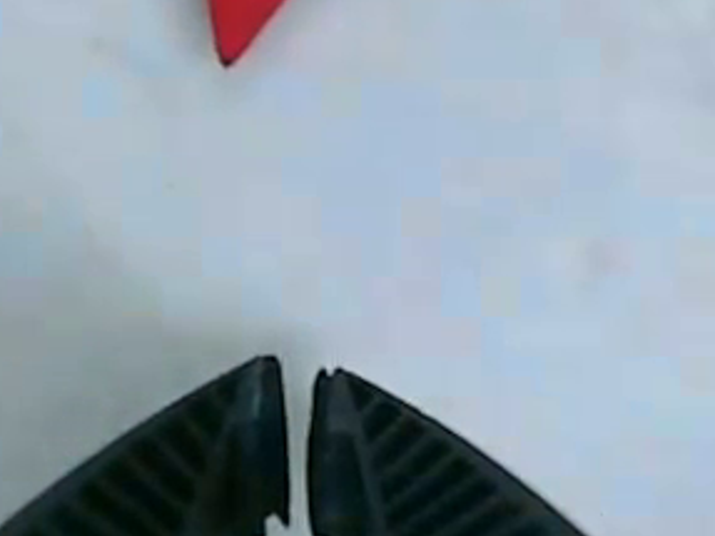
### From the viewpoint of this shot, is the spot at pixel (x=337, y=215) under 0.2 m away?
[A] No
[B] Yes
B

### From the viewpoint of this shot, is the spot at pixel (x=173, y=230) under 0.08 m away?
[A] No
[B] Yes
A

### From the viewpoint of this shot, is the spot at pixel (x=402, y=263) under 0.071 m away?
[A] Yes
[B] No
B

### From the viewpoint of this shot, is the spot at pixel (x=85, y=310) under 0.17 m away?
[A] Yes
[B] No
A

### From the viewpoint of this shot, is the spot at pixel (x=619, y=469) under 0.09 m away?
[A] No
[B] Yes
A

